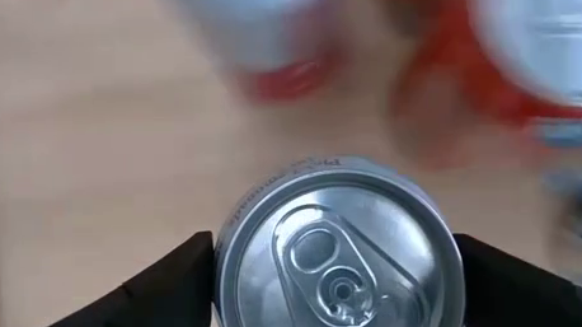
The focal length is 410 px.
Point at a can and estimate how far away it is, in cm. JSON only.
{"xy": [339, 294], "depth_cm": 9.2}
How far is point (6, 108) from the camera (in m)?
0.23
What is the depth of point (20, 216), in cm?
22.5
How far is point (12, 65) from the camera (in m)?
0.23
